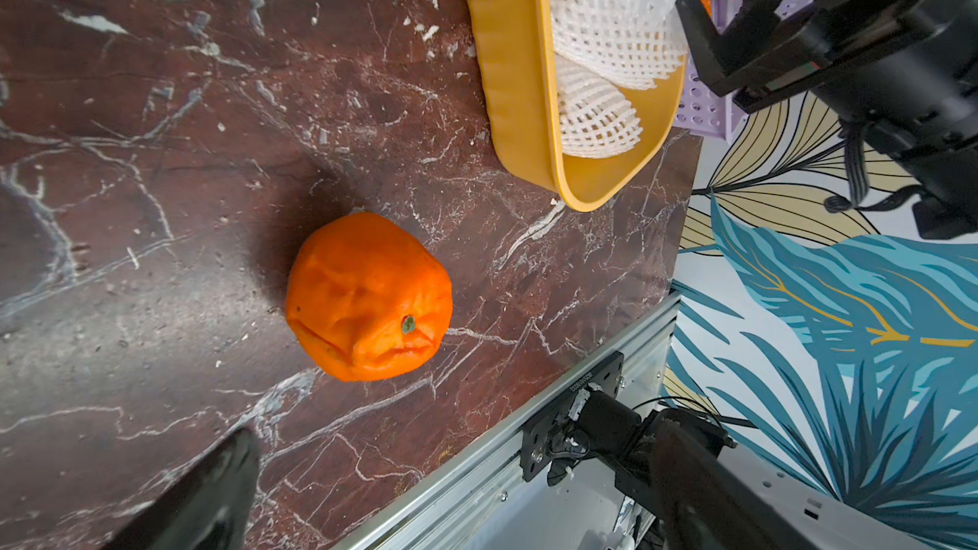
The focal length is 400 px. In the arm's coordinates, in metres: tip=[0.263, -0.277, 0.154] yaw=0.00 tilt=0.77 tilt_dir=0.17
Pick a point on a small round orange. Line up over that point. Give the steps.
Small round orange: at (369, 287)
Spot straight below the gripper: (253, 255)
Offset right in the image ≈ 0.027 m
Offset up in the image ≈ -0.003 m
Image right, in the arm's axes = (cos(yaw), sin(yaw)) = (cos(0.00), sin(0.00)) = (1.000, 0.000)
Image up, in the arm's axes = (-sin(yaw), cos(yaw)) = (0.000, 1.000)
Move = offset right × image right + offset up × image up = 0.027 × (1.000, 0.000) + (-0.003) × (0.000, 1.000) = (0.027, -0.003) m
Goal = tip + move = (0.263, -0.277) + (0.027, -0.003) = (0.290, -0.280) m
Length of the move = √(0.027² + (-0.003)²) = 0.027 m
Lined up before the move (within 0.02 m)? 0.027 ≥ 0.02, so no
